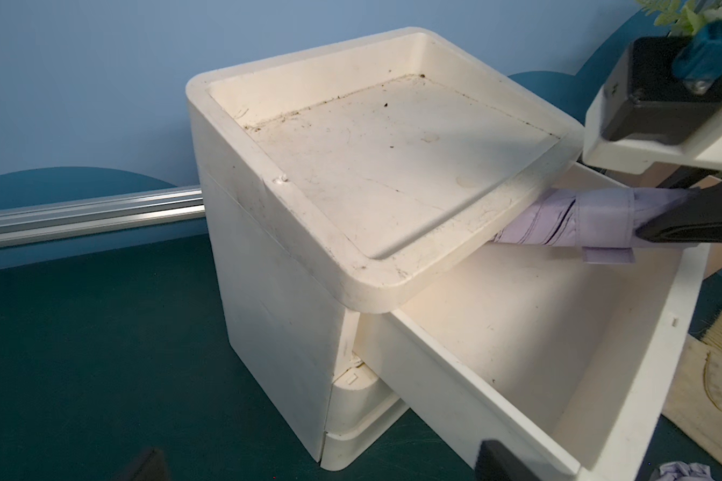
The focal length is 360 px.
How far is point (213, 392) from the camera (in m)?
0.381
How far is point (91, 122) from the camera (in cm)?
42.4
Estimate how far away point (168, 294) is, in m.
0.458
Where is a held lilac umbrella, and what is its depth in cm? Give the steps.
Location: (593, 218)
Endpoints: (590, 191), (590, 257)
Size in pixels = 257 - 191 = 66 px
Real size ≈ 4.2 cm
Distance from the camera = focal length * real size / size in pixels = 360 * 4.2 / 66 = 22.9 cm
